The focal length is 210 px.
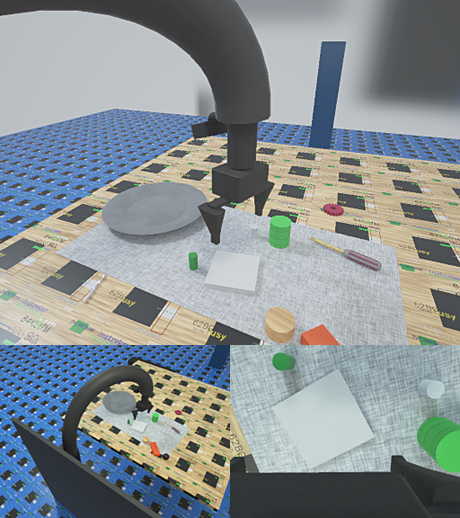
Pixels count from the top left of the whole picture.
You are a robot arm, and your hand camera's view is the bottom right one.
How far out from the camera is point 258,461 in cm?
25.3

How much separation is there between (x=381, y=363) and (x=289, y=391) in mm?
102

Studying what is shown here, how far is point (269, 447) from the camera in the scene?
0.247 m

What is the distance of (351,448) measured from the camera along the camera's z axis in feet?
0.819

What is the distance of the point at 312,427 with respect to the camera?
0.232 m

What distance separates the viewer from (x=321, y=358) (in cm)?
22.0

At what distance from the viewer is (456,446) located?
196 mm

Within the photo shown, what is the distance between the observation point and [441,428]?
207 millimetres

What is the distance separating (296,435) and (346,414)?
0.061 meters

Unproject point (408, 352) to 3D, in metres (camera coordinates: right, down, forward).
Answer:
(0.064, -0.081, 0.220)

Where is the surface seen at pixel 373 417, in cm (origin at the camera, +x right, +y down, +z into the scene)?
(3.1, -1.6, 23.9)

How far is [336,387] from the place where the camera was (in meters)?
0.220
